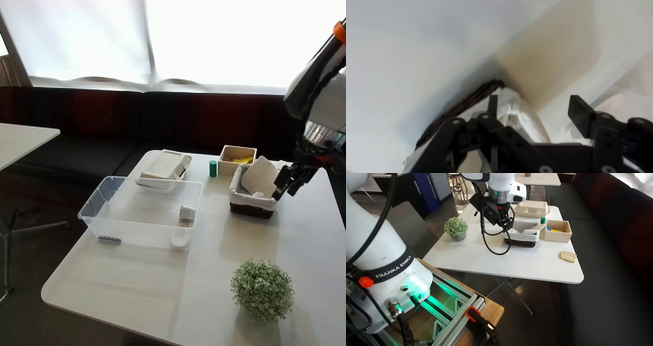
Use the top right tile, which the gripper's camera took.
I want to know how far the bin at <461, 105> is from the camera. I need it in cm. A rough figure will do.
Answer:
About 26 centimeters
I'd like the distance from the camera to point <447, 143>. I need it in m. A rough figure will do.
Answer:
About 0.09 meters
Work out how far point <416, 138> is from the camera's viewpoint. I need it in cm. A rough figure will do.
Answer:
About 29 centimeters
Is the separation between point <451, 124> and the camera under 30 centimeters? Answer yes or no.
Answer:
Yes
